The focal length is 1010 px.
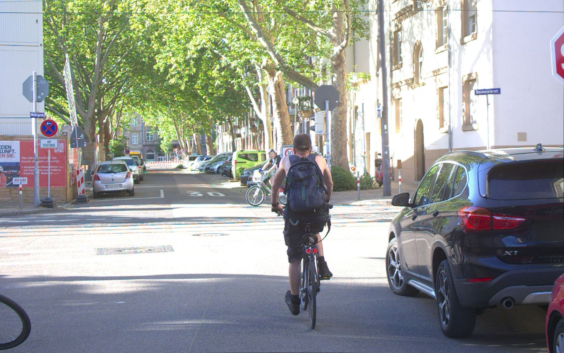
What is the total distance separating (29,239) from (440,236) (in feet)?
45.2

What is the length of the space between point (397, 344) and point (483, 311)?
831mm

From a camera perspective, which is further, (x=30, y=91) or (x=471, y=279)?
(x=30, y=91)

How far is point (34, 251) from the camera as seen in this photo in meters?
18.0

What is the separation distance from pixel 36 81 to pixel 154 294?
29.4m

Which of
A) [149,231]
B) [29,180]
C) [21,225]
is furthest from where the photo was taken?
[29,180]

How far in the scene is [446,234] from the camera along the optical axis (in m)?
8.82

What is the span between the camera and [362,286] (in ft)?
40.7

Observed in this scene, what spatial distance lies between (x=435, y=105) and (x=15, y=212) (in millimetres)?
18853

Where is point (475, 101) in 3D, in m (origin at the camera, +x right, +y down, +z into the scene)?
(7.17, -2.62, 36.91)

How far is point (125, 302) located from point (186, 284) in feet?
5.00

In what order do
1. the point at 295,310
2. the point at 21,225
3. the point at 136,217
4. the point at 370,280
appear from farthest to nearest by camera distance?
the point at 136,217 → the point at 21,225 → the point at 370,280 → the point at 295,310

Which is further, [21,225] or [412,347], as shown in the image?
[21,225]

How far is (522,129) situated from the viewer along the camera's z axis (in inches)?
1332

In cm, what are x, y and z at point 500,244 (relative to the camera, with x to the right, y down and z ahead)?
(177, 57, 810)

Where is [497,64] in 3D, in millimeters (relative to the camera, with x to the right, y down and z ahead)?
(7391, -3666, 34185)

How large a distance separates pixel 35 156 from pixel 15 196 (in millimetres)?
1635

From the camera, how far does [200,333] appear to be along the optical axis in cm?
907

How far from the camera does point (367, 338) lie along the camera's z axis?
8863 mm

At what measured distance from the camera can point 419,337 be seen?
29.4ft

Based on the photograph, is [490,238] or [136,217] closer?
[490,238]

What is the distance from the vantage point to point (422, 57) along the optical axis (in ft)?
144

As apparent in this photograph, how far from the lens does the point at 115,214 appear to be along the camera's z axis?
29966 mm
